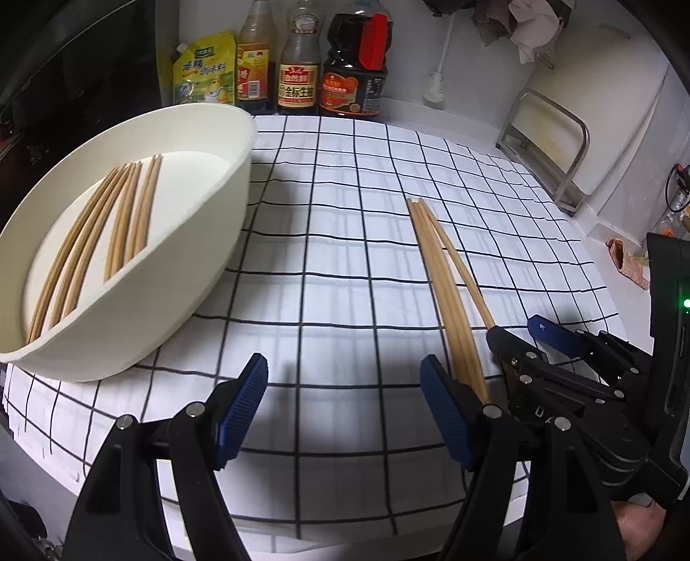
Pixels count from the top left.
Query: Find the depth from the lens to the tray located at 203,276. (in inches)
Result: About 5.1 in.
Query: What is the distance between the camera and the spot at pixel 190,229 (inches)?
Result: About 3.8 in.
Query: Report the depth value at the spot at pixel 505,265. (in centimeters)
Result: About 22.1 cm.
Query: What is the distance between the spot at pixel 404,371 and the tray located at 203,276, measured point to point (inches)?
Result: About 5.0 in.
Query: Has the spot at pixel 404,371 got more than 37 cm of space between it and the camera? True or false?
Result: False.
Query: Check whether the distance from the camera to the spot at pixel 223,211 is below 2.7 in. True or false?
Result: False.
